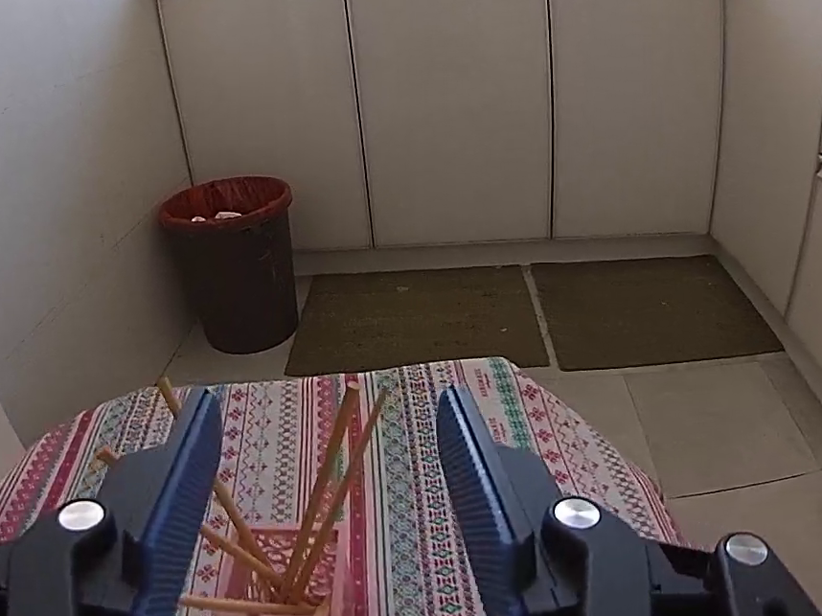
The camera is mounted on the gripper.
Prompt: Does the red-lined bin measure wider than 39 cm across?
Response: no

Prompt: Whats the length of the red-lined bin
Response: about 37.1 cm

